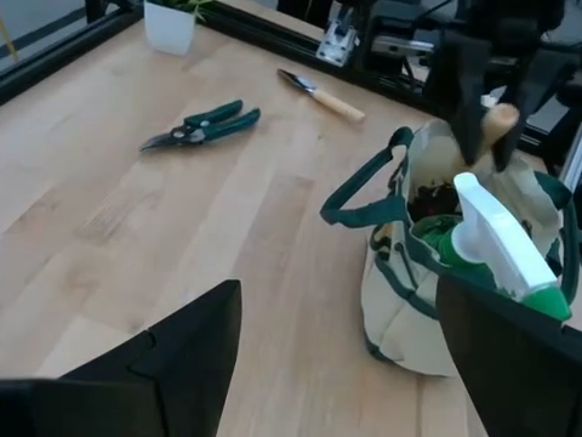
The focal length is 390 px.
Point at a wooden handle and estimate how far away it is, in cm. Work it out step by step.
Position in the image: (342, 108)
Opposite edges: (314, 92), (363, 120)
Span in pixels = sqrt((363 - 314)^2 + (120 - 92)^2) = 56 px
Physical span: about 8.7 cm
Depth = focal length * physical span / span in pixels = 390 * 8.7 / 56 = 60.6 cm
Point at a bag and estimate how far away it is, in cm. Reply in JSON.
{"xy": [432, 146], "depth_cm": 31.9}
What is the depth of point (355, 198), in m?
0.49
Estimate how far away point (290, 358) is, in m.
0.33
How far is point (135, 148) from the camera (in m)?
0.44
